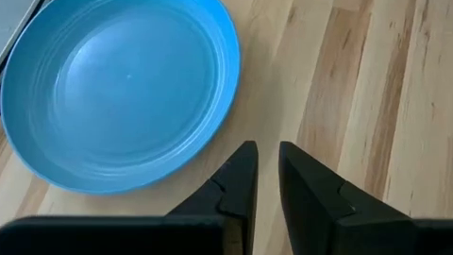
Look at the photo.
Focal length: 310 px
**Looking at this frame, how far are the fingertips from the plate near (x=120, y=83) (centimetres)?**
26.7 centimeters

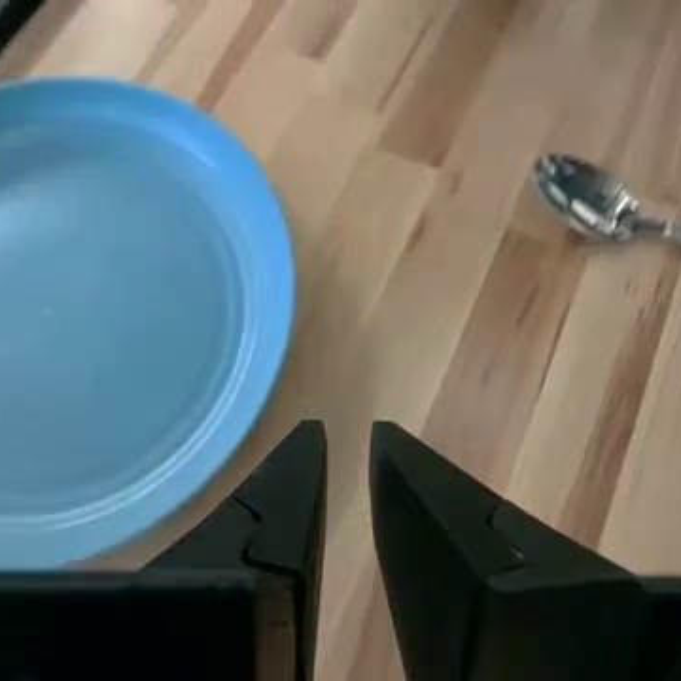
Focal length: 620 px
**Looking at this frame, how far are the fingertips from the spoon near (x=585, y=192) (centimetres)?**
26.3 centimeters

